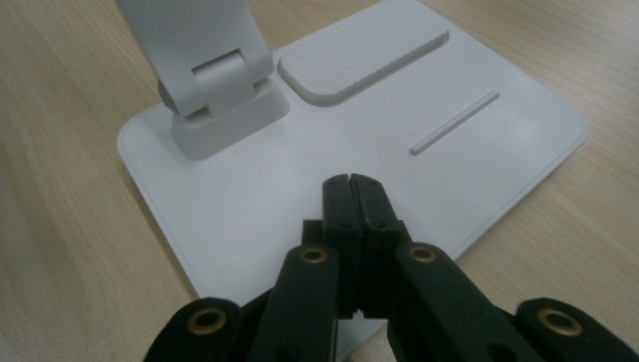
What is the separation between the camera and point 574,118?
141mm

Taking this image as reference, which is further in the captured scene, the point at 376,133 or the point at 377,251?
the point at 376,133

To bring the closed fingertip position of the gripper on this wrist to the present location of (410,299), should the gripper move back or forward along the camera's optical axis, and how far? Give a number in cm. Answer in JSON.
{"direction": "back", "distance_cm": 5.2}

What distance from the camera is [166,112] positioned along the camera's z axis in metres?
0.14

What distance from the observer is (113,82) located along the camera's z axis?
18.0 centimetres

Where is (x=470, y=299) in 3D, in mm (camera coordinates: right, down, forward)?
(26, 20, 55)

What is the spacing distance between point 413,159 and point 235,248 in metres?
0.07

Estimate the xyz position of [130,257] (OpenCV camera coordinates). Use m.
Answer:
(-0.073, 0.029, 0.125)

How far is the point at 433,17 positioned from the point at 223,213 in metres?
0.14

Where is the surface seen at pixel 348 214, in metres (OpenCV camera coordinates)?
(0.007, 0.008, 0.082)

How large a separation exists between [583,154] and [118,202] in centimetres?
20.8

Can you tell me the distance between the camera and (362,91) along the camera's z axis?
0.472 feet

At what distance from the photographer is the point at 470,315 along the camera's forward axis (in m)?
0.05

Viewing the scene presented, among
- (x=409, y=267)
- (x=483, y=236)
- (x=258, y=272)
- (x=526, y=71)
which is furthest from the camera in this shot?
(x=526, y=71)

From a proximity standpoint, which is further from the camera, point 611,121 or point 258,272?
point 611,121

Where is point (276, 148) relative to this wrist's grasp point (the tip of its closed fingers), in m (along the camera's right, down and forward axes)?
(-0.025, -0.019, 0.016)

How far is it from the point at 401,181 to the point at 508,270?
0.169 feet

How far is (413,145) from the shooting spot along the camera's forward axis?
0.429 ft

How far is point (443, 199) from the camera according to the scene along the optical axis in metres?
0.12

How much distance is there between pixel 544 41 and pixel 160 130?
0.719ft

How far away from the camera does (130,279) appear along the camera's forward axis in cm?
12.1

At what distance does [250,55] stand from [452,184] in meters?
0.09

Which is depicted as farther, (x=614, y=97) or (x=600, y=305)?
(x=614, y=97)

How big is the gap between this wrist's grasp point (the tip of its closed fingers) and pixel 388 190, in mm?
19

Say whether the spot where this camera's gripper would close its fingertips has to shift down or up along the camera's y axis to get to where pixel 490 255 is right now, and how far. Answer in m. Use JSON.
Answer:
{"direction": "down", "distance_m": 0.022}

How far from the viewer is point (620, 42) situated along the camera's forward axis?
0.637 feet

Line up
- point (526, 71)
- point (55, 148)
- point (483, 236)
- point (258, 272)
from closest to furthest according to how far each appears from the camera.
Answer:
point (258, 272) → point (483, 236) → point (55, 148) → point (526, 71)
